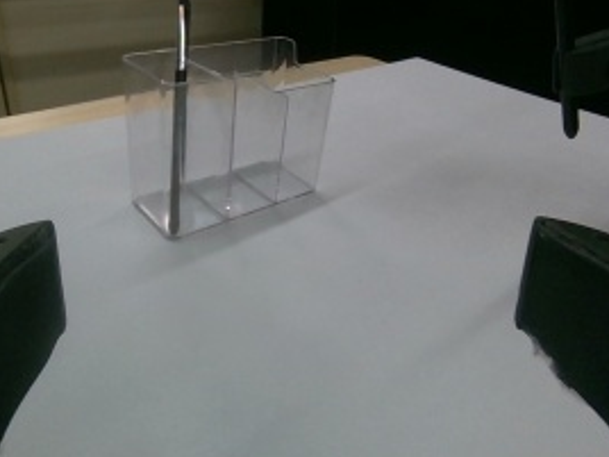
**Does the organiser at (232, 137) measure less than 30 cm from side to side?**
yes

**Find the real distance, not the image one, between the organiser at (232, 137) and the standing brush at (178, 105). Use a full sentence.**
Between the organiser at (232, 137) and the standing brush at (178, 105), the distance is 4.0 cm.

